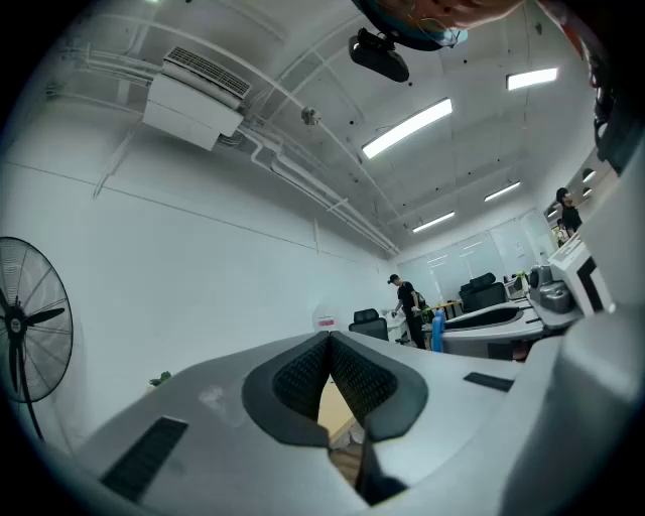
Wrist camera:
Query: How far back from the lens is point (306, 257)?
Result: Estimated at 2.04 metres.
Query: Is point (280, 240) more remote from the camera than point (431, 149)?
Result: No.
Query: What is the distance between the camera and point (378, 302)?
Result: I'd say 3.31 metres.
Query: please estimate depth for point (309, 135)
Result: 1.94 metres.
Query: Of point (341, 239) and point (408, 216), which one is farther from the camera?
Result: It would be point (408, 216).
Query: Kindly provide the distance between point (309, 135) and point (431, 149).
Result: The distance is about 2.46 metres.
